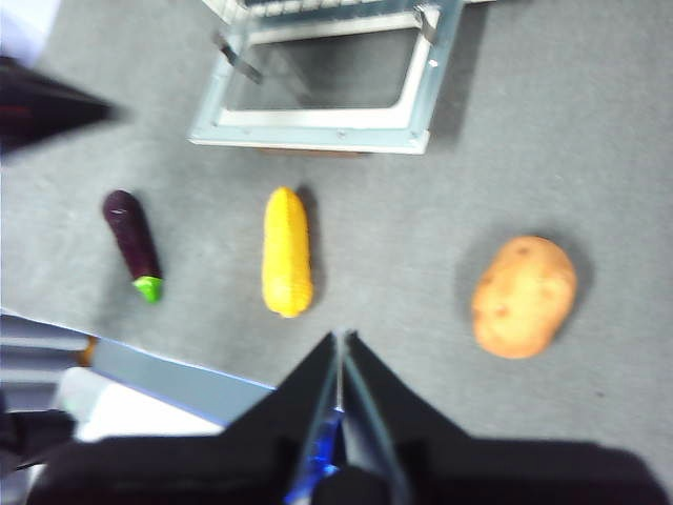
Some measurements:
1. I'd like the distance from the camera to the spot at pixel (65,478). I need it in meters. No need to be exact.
Around 0.05 metres
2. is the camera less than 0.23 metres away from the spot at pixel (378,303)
No
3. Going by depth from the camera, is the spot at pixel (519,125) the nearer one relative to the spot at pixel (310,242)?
Yes
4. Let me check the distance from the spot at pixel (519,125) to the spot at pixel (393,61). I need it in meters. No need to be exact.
Around 0.16 metres
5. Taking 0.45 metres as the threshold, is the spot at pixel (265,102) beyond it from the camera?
Yes
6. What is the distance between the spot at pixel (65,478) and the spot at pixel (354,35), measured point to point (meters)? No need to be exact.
Around 0.56 metres
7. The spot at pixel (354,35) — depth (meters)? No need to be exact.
Around 0.54 metres
